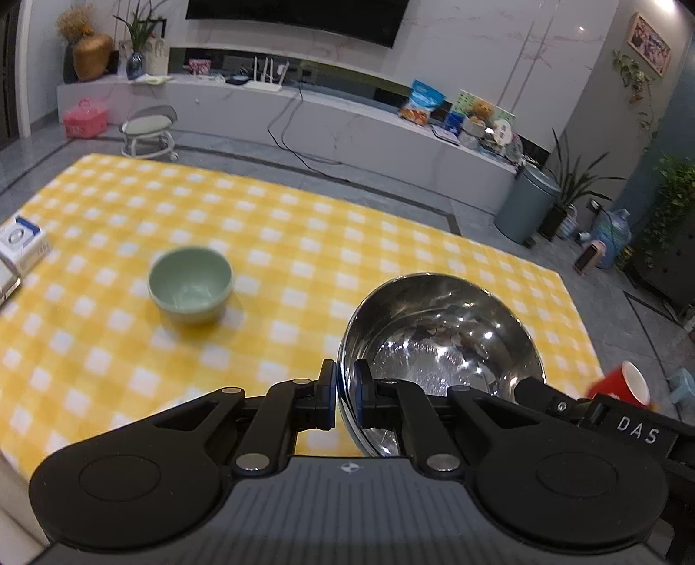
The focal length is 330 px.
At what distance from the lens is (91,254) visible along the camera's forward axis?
13.30 inches

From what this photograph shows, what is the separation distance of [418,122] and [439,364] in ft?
5.537

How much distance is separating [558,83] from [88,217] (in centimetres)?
213.2

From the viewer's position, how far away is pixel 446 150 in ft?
4.891

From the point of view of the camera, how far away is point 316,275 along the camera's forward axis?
0.425m

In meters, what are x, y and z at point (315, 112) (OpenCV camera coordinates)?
(-0.157, -0.864, 1.413)

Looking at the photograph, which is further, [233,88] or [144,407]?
[233,88]

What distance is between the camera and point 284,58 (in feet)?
4.568

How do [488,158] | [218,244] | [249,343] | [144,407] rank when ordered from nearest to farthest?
[144,407] → [249,343] → [218,244] → [488,158]

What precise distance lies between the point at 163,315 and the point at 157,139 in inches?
50.32

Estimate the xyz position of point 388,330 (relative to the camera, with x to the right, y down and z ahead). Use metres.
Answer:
(0.022, 0.023, 0.179)

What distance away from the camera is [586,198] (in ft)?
5.778

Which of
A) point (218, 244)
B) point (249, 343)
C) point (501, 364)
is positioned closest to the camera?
point (501, 364)

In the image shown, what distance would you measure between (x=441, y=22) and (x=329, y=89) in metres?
0.729

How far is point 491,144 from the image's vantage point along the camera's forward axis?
5.049ft

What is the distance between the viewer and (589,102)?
128.5cm

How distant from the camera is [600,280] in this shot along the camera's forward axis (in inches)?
65.00

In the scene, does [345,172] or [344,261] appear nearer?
[344,261]

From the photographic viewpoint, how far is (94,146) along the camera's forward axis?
3.994 feet

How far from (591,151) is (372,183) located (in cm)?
146.1

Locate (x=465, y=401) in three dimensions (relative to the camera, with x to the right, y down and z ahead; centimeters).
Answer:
(3.4, 3.3, 8.6)

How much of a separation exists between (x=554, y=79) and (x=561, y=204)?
784 mm

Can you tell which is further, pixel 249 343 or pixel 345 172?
pixel 345 172
